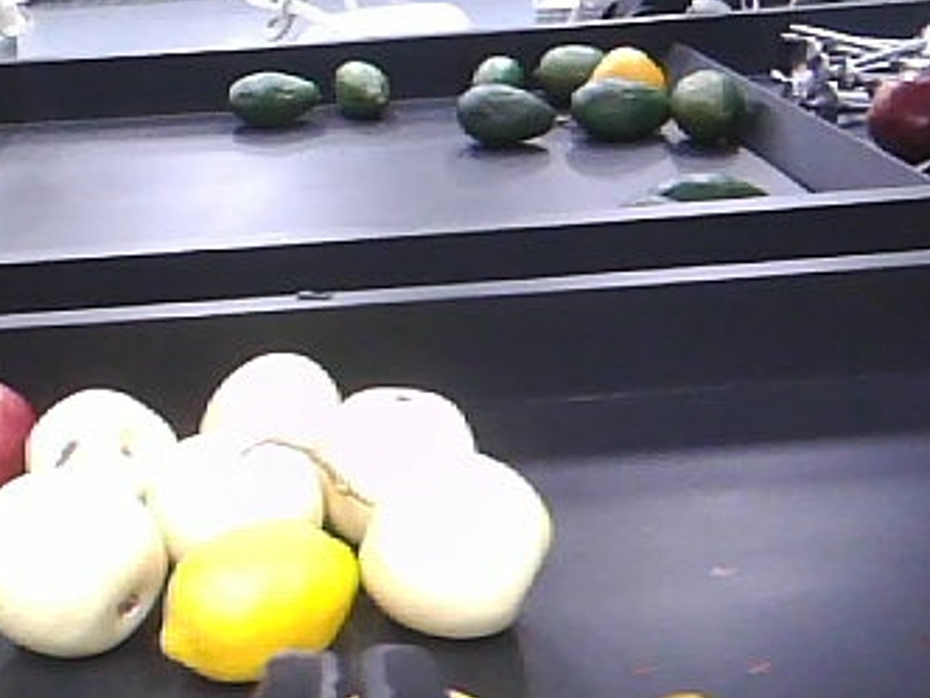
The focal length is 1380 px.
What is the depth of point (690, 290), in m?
0.821
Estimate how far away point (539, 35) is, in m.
1.587
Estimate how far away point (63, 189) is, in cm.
133.5
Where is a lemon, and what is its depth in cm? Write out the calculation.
Location: (256, 592)
Edge pixels: (160, 643), (353, 555)
Span in the image = sqrt((353 - 160)^2 + (643 - 555)^2) = 212 px
Real span ≈ 9.1 cm
Distance from the camera = focal length * real span / span in the image = 1380 * 9.1 / 212 = 59.2 cm
